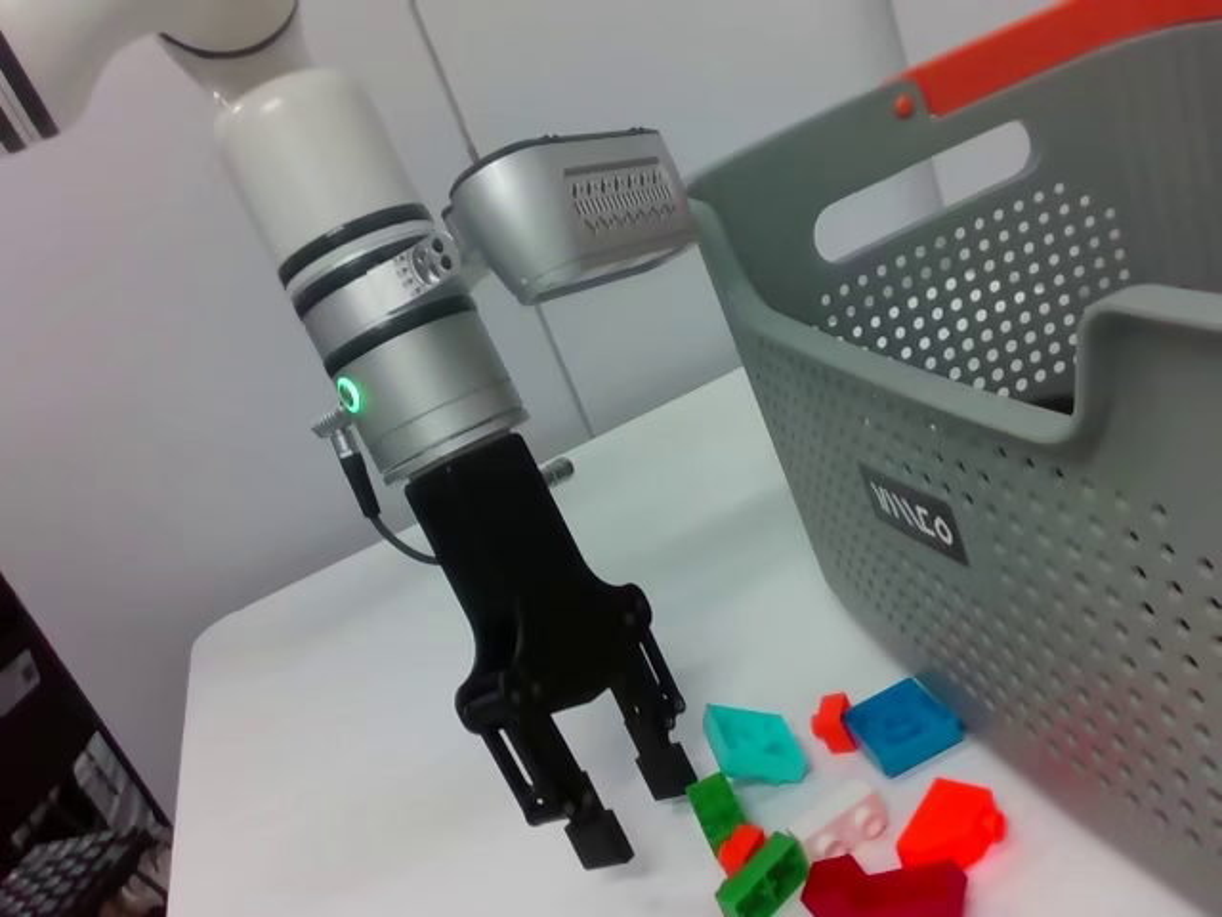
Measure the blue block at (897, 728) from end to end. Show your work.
True size ≈ 3.4 cm
Endpoints: (862, 748), (941, 705)
Size in the image = √((941 - 862)² + (748 - 705)²) = 90 px
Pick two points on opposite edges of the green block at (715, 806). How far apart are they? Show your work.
True size ≈ 2.1 cm
Endpoints: (703, 781), (730, 836)
Size in the image = √((730 - 703)² + (836 - 781)²) = 61 px
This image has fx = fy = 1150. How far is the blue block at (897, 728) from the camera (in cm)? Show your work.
Distance from the camera = focal length · true size / size in the image = 1150 · 3.4 / 90 = 43.4 cm
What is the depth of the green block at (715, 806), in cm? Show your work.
Distance from the camera = focal length · true size / size in the image = 1150 · 2.1 / 61 = 39.6 cm
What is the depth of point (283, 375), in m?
0.803
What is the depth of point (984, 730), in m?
0.398
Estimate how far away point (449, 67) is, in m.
0.759
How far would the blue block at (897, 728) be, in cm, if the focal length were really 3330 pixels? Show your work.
Distance from the camera = focal length · true size / size in the image = 3330 · 3.4 / 90 = 125.8 cm
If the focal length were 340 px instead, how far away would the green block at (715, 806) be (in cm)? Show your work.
Distance from the camera = focal length · true size / size in the image = 340 · 2.1 / 61 = 11.7 cm
